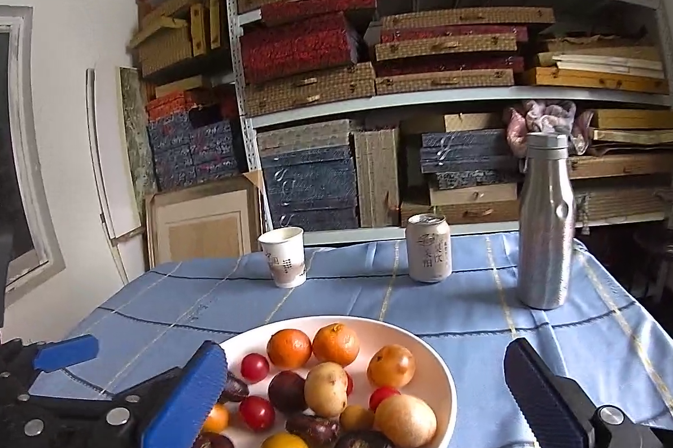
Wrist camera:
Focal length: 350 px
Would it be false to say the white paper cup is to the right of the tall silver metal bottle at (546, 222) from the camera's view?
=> yes
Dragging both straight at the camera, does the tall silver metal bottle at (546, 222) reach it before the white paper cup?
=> yes
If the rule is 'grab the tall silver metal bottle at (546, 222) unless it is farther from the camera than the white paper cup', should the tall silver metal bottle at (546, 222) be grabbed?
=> yes
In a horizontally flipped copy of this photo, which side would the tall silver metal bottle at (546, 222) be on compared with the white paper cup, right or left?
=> left
